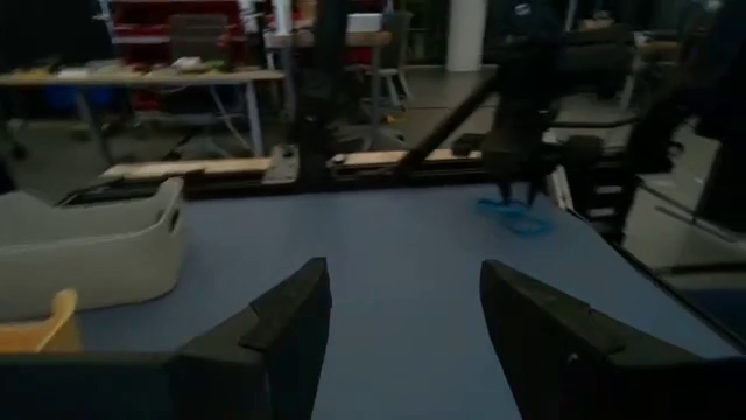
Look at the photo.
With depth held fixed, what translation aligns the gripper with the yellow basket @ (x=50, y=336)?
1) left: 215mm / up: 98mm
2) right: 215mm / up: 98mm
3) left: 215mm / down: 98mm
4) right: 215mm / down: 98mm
3
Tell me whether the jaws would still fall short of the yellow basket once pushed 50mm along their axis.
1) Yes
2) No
1
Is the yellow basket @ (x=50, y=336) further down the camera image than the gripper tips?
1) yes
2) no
1
